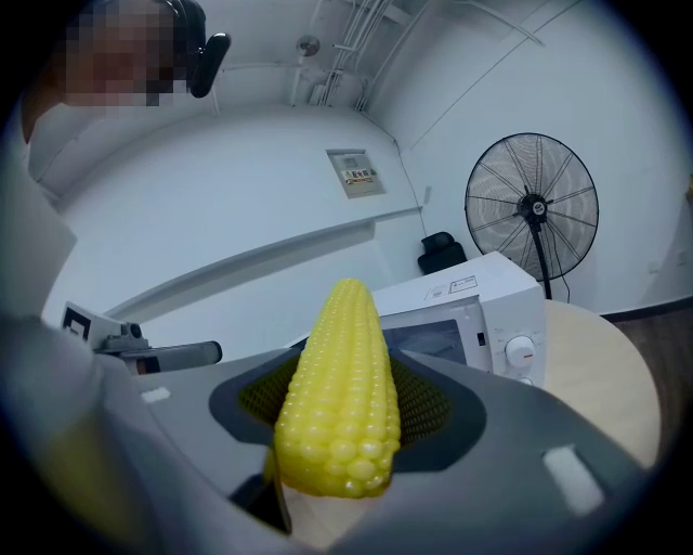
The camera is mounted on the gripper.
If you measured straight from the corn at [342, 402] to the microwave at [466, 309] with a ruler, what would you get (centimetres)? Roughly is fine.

23 centimetres

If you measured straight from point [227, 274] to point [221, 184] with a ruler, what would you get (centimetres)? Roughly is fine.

65 centimetres

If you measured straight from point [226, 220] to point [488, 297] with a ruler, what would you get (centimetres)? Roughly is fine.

127 centimetres

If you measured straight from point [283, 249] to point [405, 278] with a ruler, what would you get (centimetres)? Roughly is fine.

103 centimetres

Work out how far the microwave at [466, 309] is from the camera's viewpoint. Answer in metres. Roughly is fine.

0.21 metres

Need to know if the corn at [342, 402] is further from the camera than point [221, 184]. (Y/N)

N

